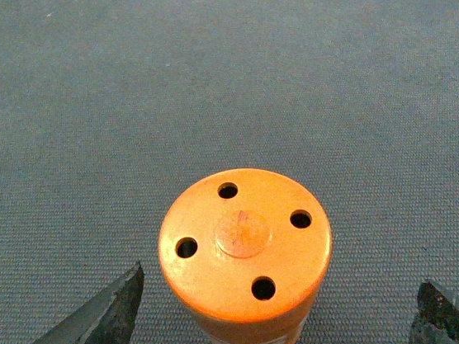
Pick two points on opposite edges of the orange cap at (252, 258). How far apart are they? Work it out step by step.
Physical size ≈ 4.1 cm
Edges: (188, 307), (320, 207)
Apparent size = √((320 - 188)² + (307 - 207)²) = 166 px
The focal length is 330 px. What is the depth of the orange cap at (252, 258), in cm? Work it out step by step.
Distance = focal length · physical size / apparent size = 330 · 4.1 / 166 = 8.2 cm
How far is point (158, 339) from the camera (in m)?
0.15
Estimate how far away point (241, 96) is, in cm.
25.1
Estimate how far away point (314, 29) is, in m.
0.31
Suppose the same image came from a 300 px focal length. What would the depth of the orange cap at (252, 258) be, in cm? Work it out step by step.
Distance = focal length · physical size / apparent size = 300 · 4.1 / 166 = 7.4 cm
